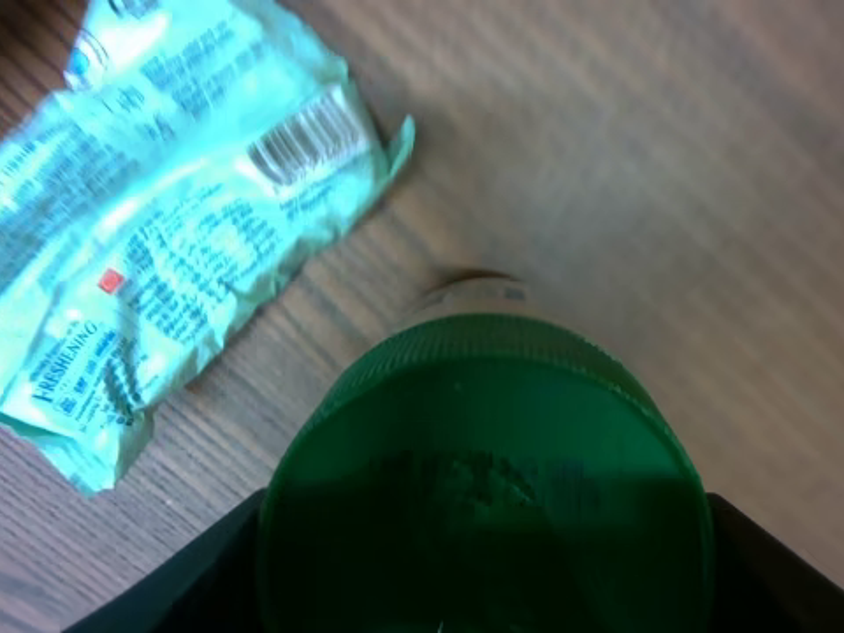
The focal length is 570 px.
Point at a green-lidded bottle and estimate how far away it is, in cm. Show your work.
Pixel: (484, 503)
Edge pixels: (285, 455), (684, 455)
Span in pixels = 684 - 285 = 399 px
Real span ≈ 4.9 cm
Distance from the camera = focal length · real span / span in pixels = 570 · 4.9 / 399 = 7.0 cm
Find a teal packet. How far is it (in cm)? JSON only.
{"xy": [141, 217], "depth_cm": 12.9}
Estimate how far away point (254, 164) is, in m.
0.13
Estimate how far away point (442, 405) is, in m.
0.07
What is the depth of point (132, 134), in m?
0.12
